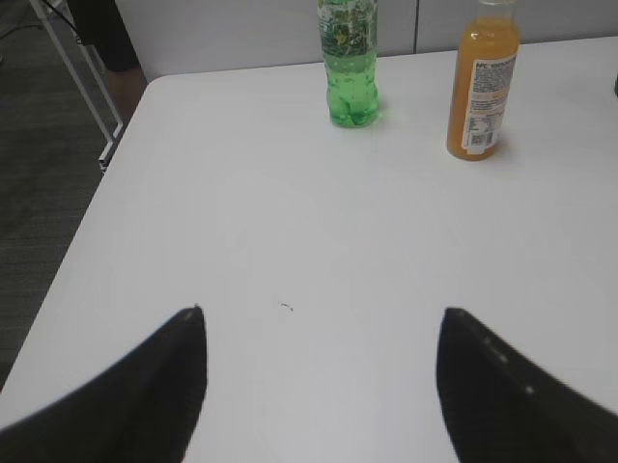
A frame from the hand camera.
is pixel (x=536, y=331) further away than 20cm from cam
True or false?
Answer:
true
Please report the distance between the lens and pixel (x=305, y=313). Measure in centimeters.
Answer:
roughly 39.6cm
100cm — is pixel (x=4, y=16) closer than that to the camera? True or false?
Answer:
false
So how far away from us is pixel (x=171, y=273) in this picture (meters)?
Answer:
roughly 0.436m
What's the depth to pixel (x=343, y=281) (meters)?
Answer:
roughly 0.414m
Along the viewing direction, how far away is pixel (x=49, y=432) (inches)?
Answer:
roughly 2.6in
